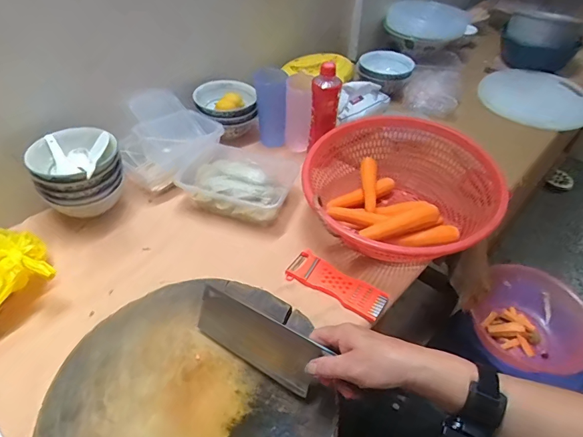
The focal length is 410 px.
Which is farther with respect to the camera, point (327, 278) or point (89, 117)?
point (89, 117)

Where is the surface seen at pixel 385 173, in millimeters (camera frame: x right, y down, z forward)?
(204, -98, 890)

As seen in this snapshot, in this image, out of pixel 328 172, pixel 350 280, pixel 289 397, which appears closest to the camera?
pixel 289 397

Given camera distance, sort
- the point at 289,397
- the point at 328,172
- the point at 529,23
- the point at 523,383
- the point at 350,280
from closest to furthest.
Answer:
the point at 523,383 < the point at 289,397 < the point at 350,280 < the point at 328,172 < the point at 529,23

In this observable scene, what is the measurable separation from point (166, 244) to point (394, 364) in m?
0.478

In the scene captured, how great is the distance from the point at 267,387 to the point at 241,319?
0.094 meters

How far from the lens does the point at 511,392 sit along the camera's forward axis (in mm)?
410

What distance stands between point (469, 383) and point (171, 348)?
1.239 ft

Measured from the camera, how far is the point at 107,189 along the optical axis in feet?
2.487

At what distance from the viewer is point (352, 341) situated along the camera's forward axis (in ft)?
1.469

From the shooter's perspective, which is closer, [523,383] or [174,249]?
[523,383]

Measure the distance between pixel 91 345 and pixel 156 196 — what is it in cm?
35.2

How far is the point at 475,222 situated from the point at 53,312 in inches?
30.62

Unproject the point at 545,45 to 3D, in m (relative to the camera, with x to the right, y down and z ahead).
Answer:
(0.822, -0.560, 1.325)

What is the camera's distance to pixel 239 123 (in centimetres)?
93.9

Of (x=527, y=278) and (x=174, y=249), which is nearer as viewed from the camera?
(x=174, y=249)

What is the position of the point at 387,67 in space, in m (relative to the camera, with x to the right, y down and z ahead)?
(0.300, -0.471, 1.278)

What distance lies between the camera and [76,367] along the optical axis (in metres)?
0.547

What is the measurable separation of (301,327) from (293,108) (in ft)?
1.673

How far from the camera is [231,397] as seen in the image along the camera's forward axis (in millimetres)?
525

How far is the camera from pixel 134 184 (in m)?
0.848

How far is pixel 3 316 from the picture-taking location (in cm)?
62.1

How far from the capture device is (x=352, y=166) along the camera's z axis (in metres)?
0.893
